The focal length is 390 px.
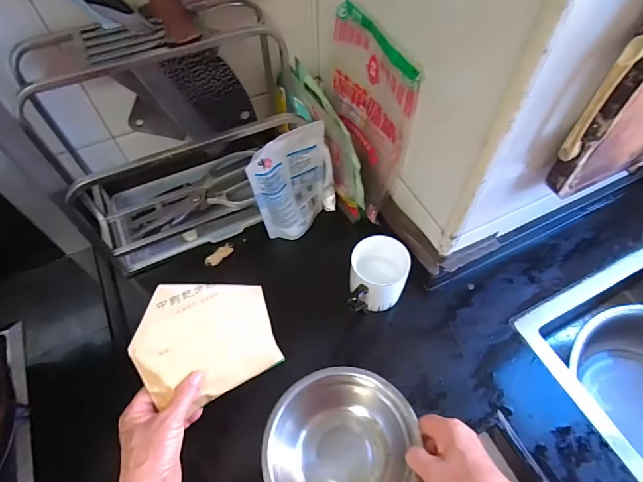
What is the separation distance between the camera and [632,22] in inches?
12.26

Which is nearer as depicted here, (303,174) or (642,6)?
(642,6)

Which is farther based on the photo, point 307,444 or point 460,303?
point 460,303

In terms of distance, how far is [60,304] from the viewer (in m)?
0.869

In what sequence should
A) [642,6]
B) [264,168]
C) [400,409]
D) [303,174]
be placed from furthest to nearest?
[303,174]
[264,168]
[400,409]
[642,6]

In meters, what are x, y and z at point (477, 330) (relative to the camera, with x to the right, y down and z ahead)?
(0.224, 0.128, 0.547)

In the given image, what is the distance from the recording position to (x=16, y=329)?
0.574 metres

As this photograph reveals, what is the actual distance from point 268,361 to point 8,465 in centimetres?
31.0

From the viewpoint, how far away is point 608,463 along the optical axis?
0.453m

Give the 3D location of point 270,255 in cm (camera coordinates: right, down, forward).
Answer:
(-8.2, 2.4, 63.3)

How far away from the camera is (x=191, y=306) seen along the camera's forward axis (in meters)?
0.444

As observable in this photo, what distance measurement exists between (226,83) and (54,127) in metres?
0.248

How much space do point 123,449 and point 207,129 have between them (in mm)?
402

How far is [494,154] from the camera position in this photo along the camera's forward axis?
1.280 ft

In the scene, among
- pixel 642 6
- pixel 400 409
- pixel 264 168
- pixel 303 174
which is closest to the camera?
pixel 642 6

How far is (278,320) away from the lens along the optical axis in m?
0.586

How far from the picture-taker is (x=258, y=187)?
542mm

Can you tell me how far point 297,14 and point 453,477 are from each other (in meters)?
0.640

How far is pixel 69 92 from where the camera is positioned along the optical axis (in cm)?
54.5

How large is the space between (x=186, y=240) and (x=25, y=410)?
0.292m

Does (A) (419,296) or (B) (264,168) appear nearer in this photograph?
(B) (264,168)

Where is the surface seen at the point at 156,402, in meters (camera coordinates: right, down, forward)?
(-0.176, 0.174, 0.422)

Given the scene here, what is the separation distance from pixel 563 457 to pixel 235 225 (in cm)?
55.5
